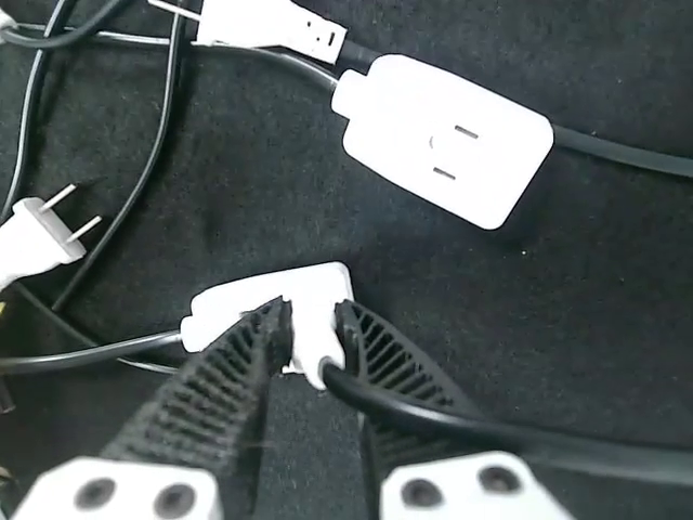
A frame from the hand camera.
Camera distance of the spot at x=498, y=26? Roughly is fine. Around 13 centimetres.
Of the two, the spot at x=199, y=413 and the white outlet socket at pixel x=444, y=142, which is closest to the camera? The spot at x=199, y=413.
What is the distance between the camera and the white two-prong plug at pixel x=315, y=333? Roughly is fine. Around 12 centimetres.
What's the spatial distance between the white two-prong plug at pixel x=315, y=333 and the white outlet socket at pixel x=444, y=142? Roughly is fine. Around 6 centimetres.
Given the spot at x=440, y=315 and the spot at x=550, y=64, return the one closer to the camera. The spot at x=550, y=64.
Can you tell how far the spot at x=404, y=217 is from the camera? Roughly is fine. Around 15 centimetres.
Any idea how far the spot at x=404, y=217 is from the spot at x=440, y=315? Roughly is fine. Around 3 centimetres.
